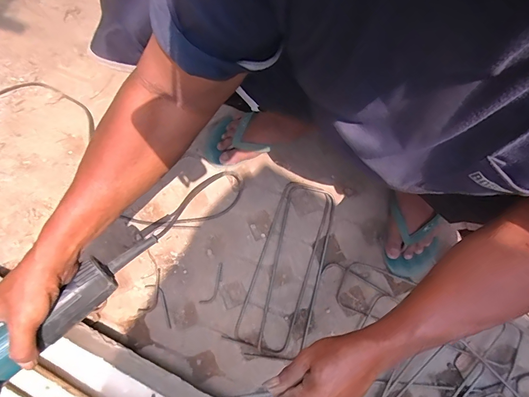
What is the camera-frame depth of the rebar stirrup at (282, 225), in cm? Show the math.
Opposite edges: (326, 191), (256, 357)
Real size parallel to the image plane ~ 36.9 cm
Apparent size = sqrt((326 - 256)**2 + (357 - 191)**2) = 180 px
Focal length ~ 340 px
Distance from the camera = focal length * real size / apparent size = 340 * 36.9 / 180 = 69.7 cm
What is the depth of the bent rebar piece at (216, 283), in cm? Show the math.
Opposite edges: (222, 262), (200, 303)
Real size parallel to the image plane ~ 9.7 cm
Apparent size = sqrt((222 - 200)**2 + (303 - 262)**2) = 47 px
Distance from the camera = focal length * real size / apparent size = 340 * 9.7 / 47 = 70.2 cm
